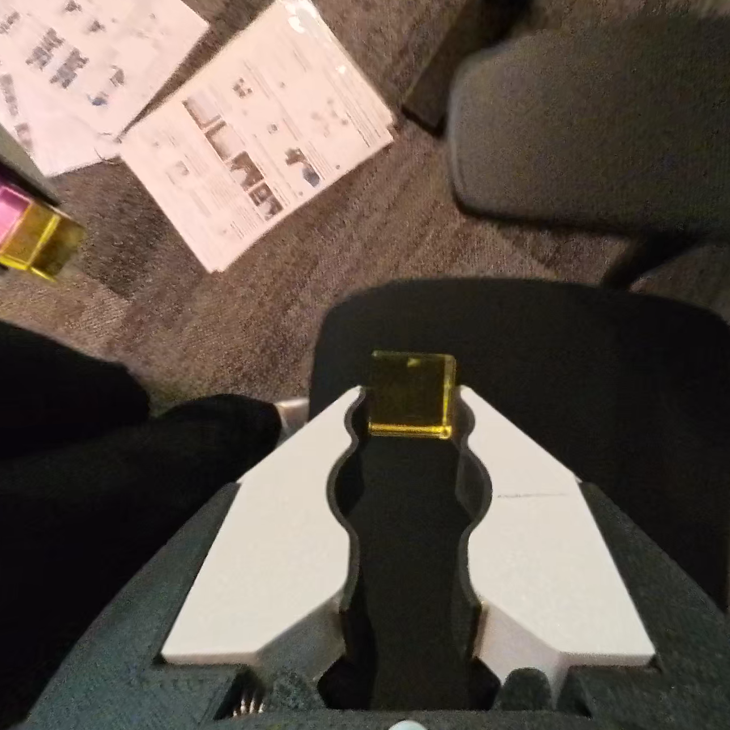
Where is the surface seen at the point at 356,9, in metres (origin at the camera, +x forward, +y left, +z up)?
(0.964, 0.002, 0.640)

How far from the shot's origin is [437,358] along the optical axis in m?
0.13

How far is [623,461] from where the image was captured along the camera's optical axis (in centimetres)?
44.2

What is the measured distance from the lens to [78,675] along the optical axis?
2.36 inches

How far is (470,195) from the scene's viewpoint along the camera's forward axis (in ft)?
0.73

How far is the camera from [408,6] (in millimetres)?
958

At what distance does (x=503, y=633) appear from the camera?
0.06m

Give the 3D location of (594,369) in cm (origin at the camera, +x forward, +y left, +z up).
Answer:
(44.2, -23.5, -0.8)

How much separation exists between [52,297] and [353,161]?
0.63 m

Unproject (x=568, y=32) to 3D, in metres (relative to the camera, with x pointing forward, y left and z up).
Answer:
(0.216, -0.091, 0.142)

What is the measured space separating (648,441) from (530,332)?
0.17m

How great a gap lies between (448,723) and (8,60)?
128.3 centimetres

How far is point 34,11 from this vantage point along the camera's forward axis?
100.3cm

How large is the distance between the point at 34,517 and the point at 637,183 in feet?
1.39

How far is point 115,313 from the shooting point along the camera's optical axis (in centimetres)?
95.7

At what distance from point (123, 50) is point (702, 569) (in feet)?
4.08

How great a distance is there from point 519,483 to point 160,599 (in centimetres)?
6.8

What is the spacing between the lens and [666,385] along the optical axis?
442 millimetres
